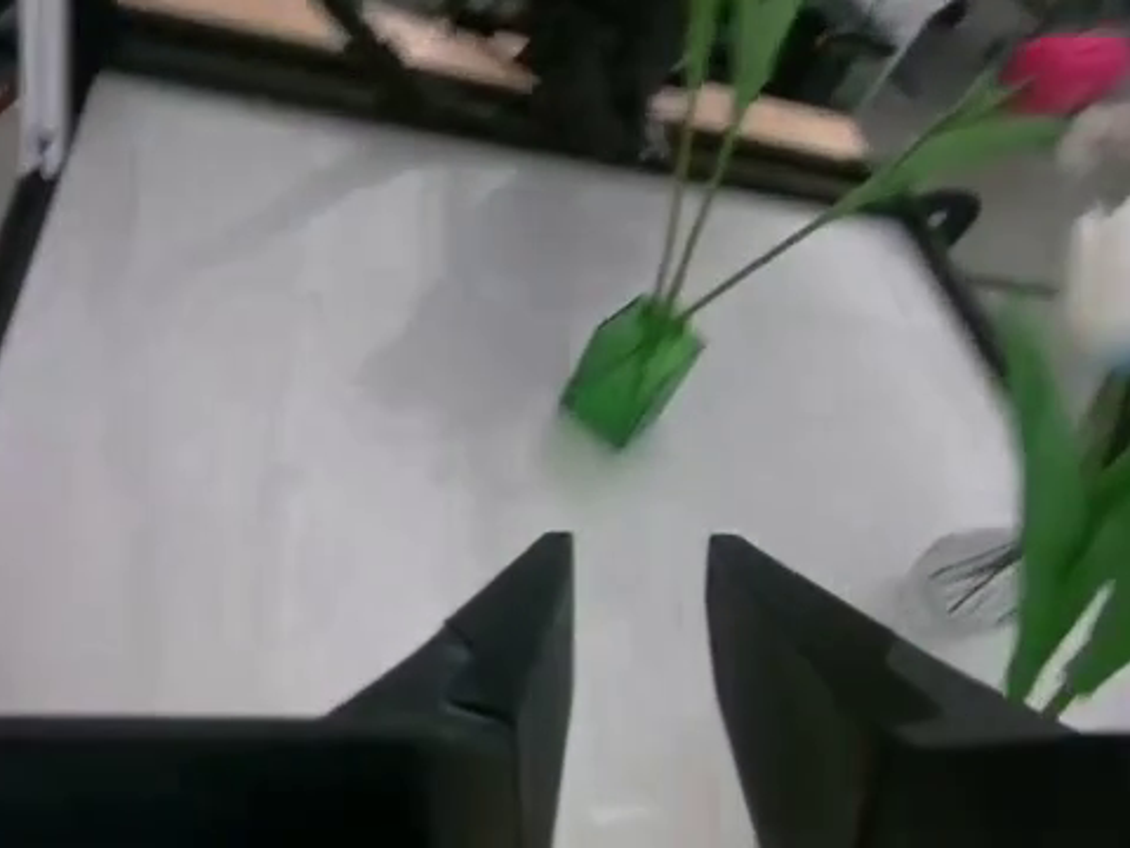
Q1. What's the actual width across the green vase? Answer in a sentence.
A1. That'd be about 59mm.

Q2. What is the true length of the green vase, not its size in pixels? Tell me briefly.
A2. around 89mm

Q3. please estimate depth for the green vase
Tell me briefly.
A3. Maybe 445mm.

